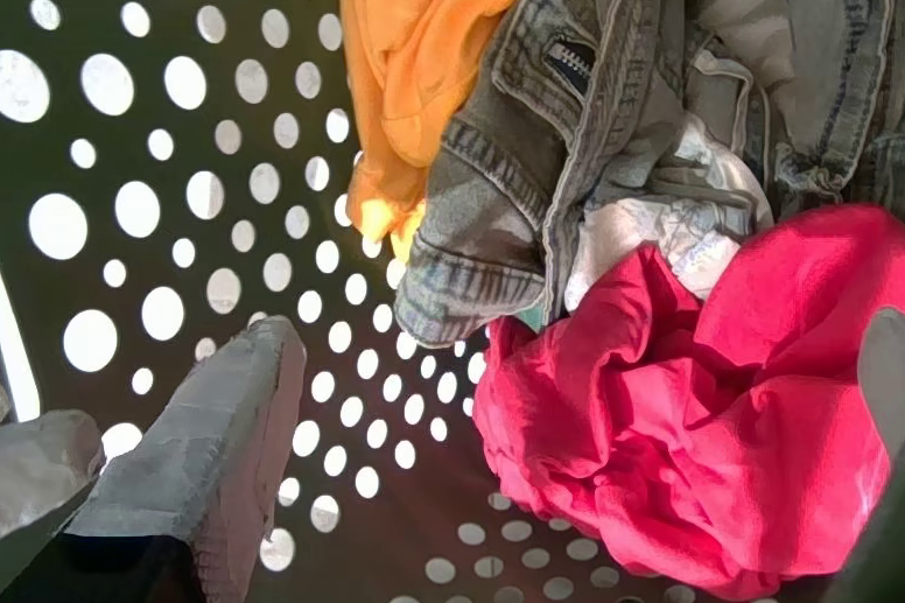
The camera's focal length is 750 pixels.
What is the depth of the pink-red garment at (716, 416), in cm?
32.3
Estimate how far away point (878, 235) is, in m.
0.282
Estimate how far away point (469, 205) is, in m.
0.297
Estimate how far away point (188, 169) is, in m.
0.267
